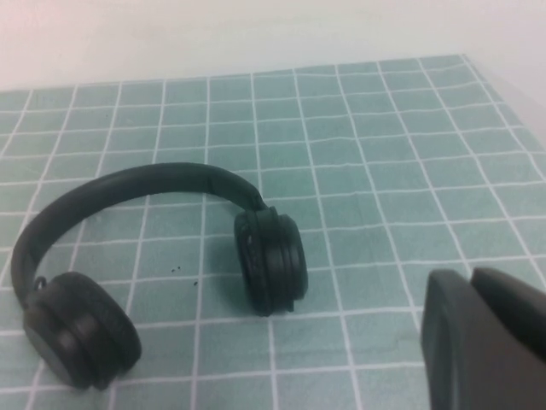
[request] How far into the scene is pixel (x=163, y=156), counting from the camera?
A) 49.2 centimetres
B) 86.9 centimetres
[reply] A) 49.2 centimetres
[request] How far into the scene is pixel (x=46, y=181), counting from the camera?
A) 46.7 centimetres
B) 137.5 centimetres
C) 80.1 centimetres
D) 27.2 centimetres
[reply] A) 46.7 centimetres
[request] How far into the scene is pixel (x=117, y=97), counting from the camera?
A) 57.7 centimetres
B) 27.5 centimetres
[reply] A) 57.7 centimetres
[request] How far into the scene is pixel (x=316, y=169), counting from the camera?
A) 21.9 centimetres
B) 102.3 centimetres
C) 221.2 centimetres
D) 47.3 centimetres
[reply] D) 47.3 centimetres
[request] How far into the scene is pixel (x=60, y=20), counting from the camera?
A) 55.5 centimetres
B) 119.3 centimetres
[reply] A) 55.5 centimetres
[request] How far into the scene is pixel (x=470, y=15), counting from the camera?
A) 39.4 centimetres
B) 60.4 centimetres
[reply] B) 60.4 centimetres
